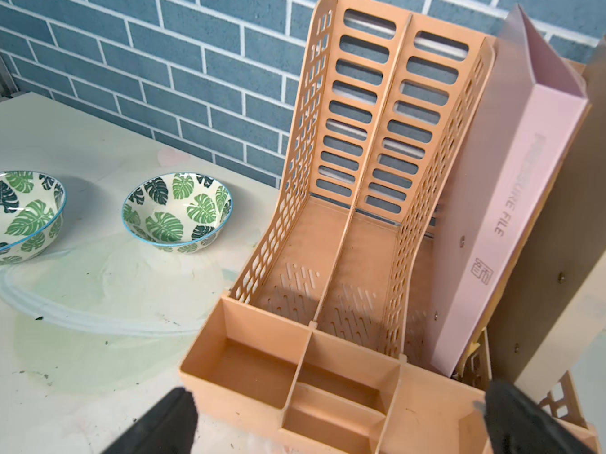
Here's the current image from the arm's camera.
Measured left/right from the fingertips, the leaf bowl at (176, 211) sits 22.2 cm left.
